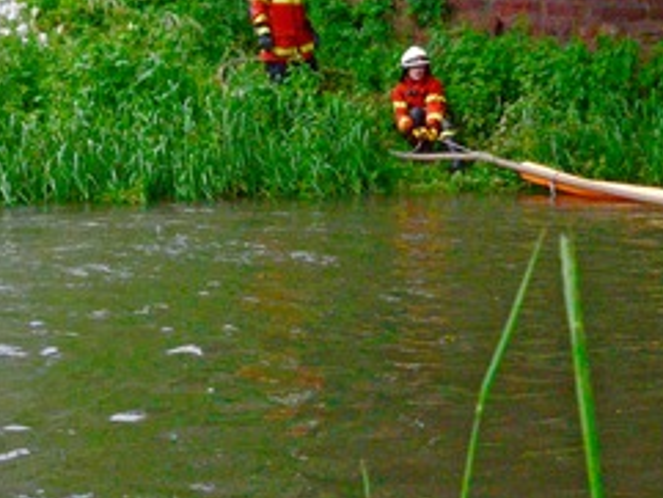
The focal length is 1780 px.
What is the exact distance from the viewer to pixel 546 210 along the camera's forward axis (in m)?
9.83

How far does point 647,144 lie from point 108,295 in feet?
18.2

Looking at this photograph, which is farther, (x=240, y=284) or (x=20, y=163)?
(x=20, y=163)

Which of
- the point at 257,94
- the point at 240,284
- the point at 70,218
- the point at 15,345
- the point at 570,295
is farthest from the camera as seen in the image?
the point at 257,94

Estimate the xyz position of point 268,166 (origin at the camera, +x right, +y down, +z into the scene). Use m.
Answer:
(-0.38, -0.49, 10.67)

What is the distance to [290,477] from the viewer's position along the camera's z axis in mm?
4079

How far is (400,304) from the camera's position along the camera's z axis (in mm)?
6523

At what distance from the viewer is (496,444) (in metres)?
4.35

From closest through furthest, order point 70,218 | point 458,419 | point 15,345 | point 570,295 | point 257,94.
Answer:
point 570,295 → point 458,419 → point 15,345 → point 70,218 → point 257,94

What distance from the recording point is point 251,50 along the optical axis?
12778 millimetres

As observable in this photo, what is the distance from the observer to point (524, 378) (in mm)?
5139

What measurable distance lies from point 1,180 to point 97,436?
6.02 meters

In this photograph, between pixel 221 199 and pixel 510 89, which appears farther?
pixel 510 89

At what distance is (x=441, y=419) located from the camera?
4.63 meters

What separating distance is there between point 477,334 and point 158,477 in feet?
6.59

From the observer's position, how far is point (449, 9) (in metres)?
13.2

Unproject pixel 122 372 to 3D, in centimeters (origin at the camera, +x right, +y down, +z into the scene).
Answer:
(-61, 36, 527)

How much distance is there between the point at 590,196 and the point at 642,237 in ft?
6.49

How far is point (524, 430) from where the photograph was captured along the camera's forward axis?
4.48 meters

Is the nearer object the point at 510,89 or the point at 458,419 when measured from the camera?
the point at 458,419

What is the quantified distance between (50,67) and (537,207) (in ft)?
12.2

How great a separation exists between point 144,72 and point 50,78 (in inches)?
25.1

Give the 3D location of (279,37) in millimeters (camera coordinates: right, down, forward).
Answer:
(-371, -1510, 12671)
